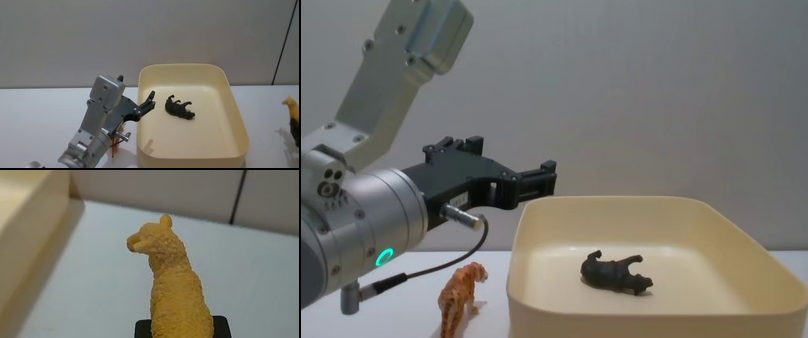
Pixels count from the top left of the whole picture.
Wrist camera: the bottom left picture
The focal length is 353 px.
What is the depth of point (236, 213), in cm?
40.6
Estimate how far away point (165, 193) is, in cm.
39.9
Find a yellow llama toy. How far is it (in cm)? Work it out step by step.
Location: (177, 295)
Endpoints: (151, 314), (206, 304)
Apparent size = √((206 - 151)² + (314 - 304)²) = 56 px
Physical size ≈ 2.6 cm
Depth = focal length · physical size / apparent size = 353 · 2.6 / 56 = 16.4 cm
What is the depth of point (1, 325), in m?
0.265
